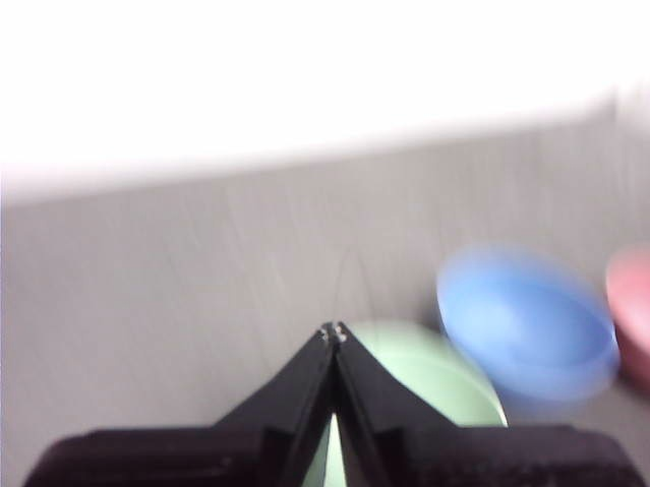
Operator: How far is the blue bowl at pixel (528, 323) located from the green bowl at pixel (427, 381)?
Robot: 14.9 centimeters.
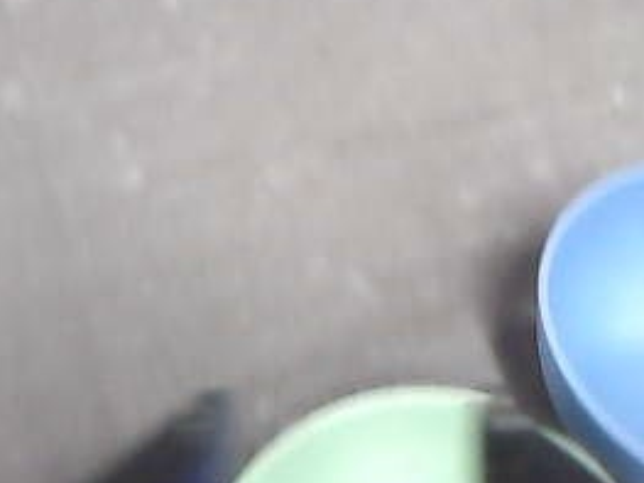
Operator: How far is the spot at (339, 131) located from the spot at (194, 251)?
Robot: 10.4 centimeters.
